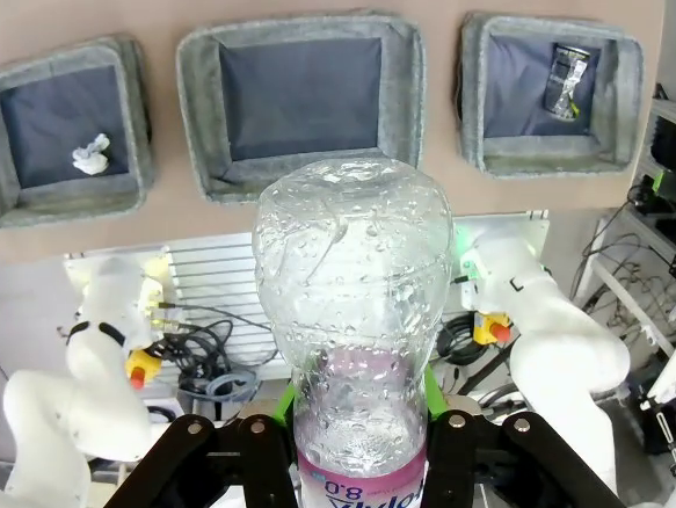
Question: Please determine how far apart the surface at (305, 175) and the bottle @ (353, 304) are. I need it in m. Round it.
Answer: around 0.04 metres

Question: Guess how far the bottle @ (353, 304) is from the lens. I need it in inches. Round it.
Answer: around 4 inches

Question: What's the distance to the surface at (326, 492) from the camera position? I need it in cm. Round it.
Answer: around 11 centimetres

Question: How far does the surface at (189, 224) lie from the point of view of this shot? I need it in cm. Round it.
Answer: around 61 centimetres

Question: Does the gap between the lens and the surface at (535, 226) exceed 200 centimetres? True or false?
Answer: false

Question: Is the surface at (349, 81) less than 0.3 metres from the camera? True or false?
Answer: false

